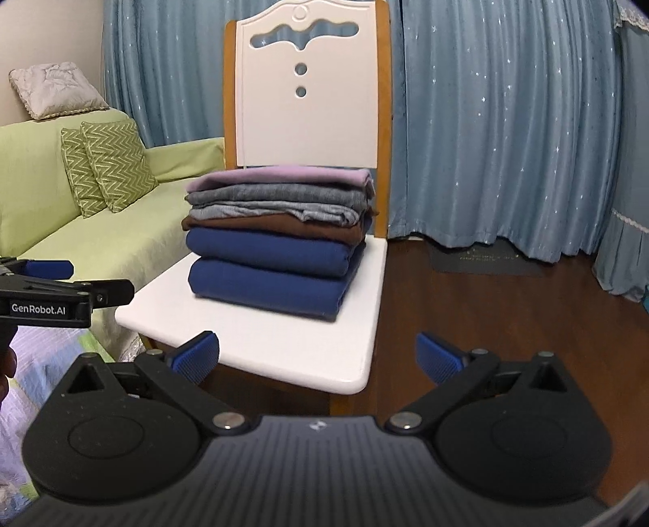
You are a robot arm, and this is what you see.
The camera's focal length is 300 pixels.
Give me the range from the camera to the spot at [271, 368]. The camera is 0.344 meters from the spot at [271, 368].
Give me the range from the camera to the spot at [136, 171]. The camera is 1.065 meters from the spot at [136, 171].
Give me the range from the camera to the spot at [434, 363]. The camera is 0.102 meters from the spot at [434, 363].
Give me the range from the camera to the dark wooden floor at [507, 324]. The camera is 0.946 meters from the dark wooden floor at [507, 324].
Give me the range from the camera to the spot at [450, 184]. The camera is 1.263 meters from the spot at [450, 184].
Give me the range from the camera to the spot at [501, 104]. The camera is 1.080 meters from the spot at [501, 104].
